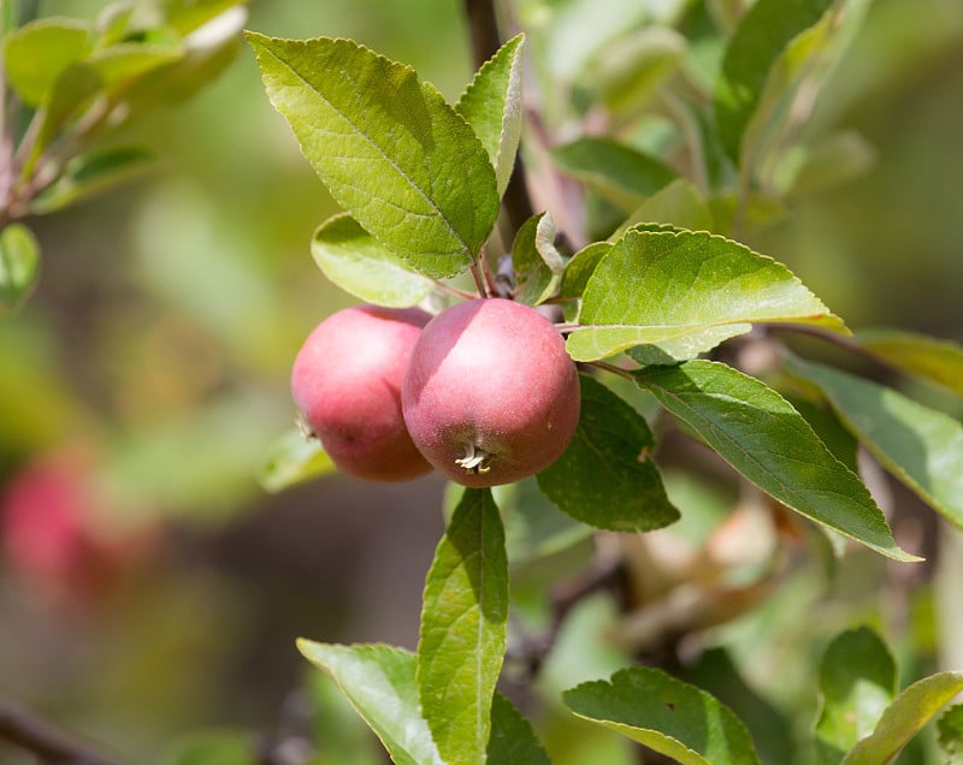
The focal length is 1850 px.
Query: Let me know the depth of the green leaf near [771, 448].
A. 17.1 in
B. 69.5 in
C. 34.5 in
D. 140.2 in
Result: A. 17.1 in
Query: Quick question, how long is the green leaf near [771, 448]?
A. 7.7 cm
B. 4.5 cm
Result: A. 7.7 cm
